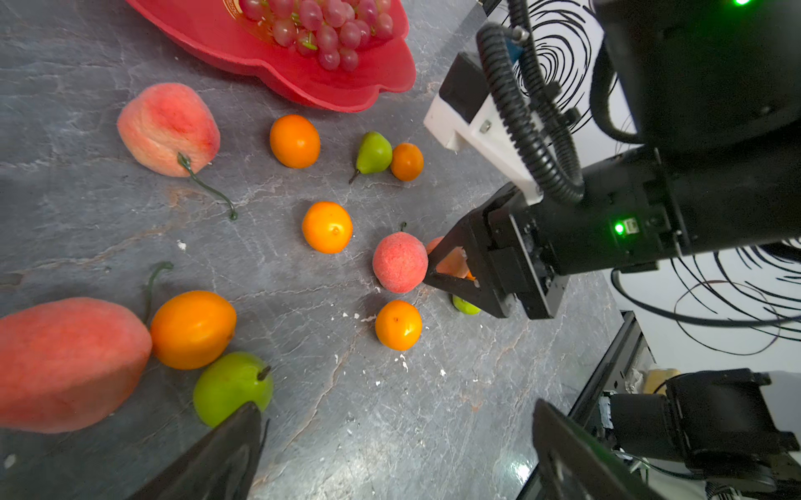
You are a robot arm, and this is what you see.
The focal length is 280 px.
### Which edge of the green fruit at pixel (235, 382), left or right as the camera sees it, should a person grab to hold it at the end nearest the gripper?
right

### Turned upside down, would this picture show the green fruit at pixel (235, 382) on the gripper's left?
no

